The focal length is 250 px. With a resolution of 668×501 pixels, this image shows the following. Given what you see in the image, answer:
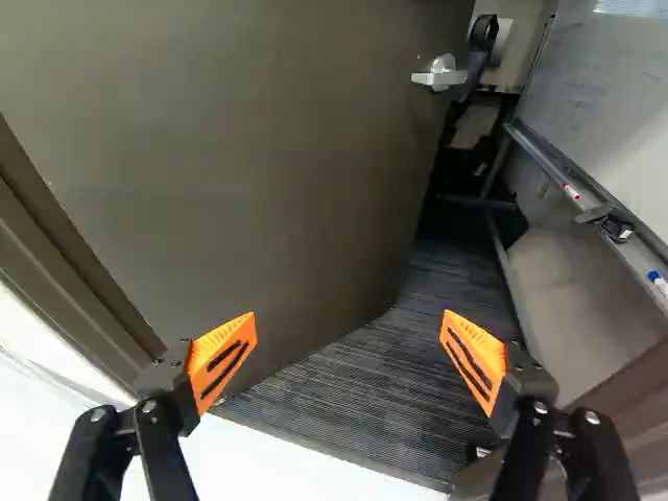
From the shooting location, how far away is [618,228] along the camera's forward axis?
0.71 meters

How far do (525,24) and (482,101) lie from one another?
72.3 cm

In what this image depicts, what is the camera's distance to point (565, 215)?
4.048 feet

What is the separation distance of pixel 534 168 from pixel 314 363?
2.09 meters

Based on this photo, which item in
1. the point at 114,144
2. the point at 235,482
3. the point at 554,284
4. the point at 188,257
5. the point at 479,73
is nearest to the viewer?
the point at 114,144

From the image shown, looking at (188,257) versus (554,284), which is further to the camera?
(554,284)

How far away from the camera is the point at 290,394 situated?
1.00 metres

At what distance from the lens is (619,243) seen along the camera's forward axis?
0.70 metres

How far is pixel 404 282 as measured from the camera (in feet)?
4.79

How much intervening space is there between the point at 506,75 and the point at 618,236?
9.159ft

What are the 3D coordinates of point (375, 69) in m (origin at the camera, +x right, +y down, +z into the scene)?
(0.073, -0.424, 0.546)

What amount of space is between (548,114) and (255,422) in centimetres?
196.9

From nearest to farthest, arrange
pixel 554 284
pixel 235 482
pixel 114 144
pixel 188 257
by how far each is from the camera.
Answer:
pixel 114 144 < pixel 188 257 < pixel 235 482 < pixel 554 284

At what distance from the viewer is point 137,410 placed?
0.326ft

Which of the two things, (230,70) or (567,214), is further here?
(567,214)

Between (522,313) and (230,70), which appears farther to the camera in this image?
(522,313)

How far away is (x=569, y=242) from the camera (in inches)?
44.41

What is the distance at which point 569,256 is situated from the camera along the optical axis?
3.614 feet

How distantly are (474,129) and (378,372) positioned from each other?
2.89 meters

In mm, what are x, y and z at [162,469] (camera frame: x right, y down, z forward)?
(-60, 70, 81)

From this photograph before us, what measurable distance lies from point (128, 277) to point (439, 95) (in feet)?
2.92

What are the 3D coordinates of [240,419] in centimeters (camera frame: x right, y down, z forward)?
(-38.5, 59.9, 93.5)

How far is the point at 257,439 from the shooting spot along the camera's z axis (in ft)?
2.91
